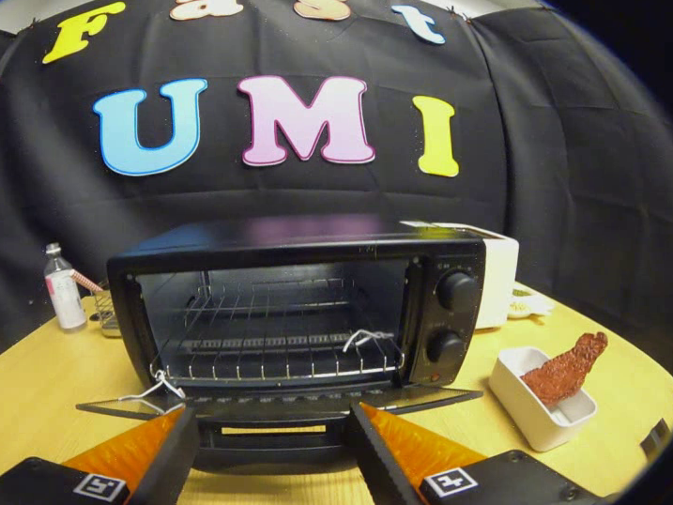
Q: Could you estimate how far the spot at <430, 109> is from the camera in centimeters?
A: 88.4 centimeters
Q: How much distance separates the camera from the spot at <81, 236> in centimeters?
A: 60.5 centimeters
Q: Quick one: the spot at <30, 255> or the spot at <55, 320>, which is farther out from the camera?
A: the spot at <30, 255>
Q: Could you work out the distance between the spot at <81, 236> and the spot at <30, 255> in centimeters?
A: 20.1 centimeters
